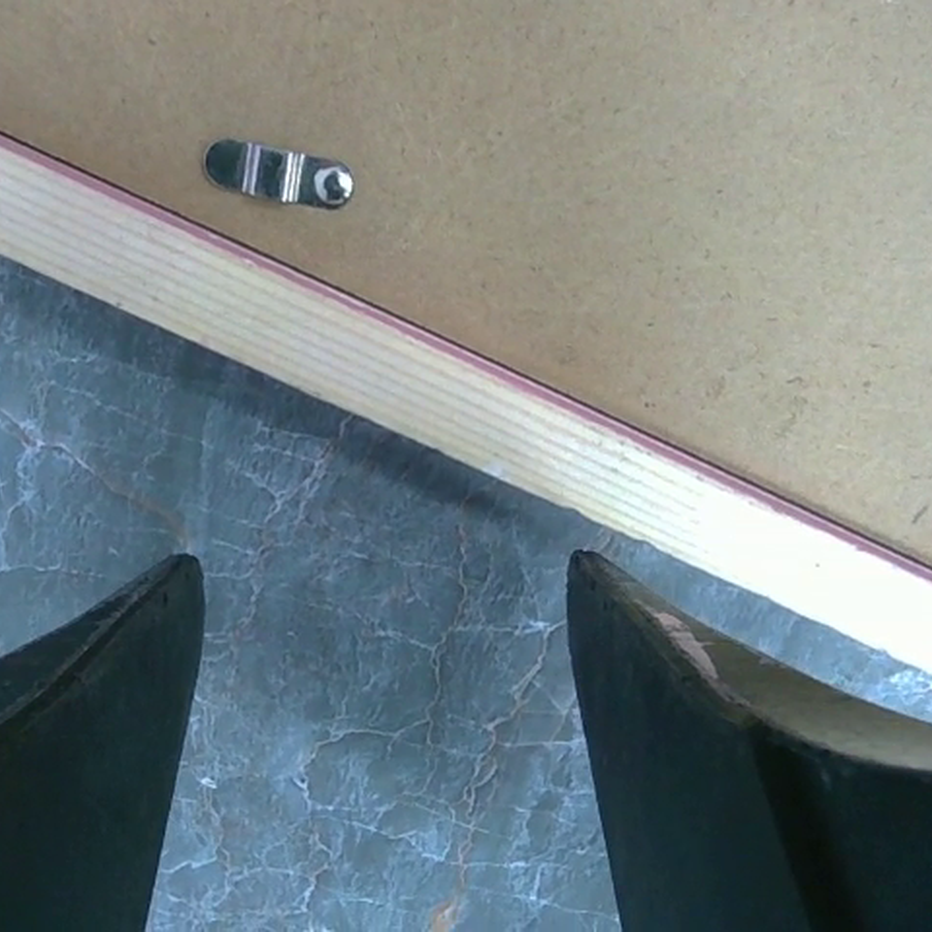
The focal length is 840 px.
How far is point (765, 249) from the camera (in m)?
0.13
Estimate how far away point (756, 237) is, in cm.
13.2
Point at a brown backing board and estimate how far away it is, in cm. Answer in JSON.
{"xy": [810, 224], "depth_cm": 13.1}
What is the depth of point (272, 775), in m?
0.18
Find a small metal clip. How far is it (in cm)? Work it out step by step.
Pixel: (266, 173)
Edges: (205, 159), (353, 191)
Span in pixels = √((353 - 205)² + (191 - 159)²) = 151 px
Real span ≈ 2.3 cm
Distance from the camera = focal length · real span / span in pixels = 840 · 2.3 / 151 = 12.8 cm
